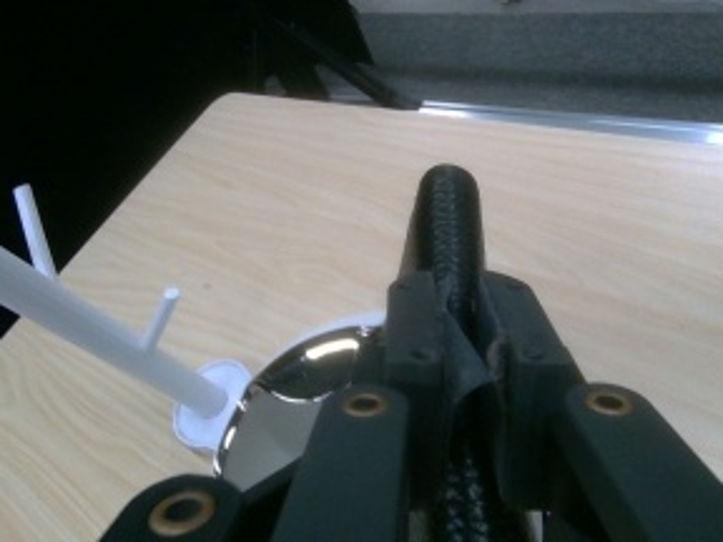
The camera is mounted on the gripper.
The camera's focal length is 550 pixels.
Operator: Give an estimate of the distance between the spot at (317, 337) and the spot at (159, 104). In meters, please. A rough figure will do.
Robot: Somewhere around 1.02 meters.
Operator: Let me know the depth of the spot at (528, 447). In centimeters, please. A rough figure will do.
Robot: The depth is 8 centimeters.
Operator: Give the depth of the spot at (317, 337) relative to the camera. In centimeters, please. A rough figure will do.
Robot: The spot at (317, 337) sits about 21 centimeters away.
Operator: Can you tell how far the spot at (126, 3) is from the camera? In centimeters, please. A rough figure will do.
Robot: The spot at (126, 3) sits about 101 centimeters away.
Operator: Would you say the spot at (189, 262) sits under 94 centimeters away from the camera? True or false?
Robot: True
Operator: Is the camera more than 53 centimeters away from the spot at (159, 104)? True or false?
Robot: True
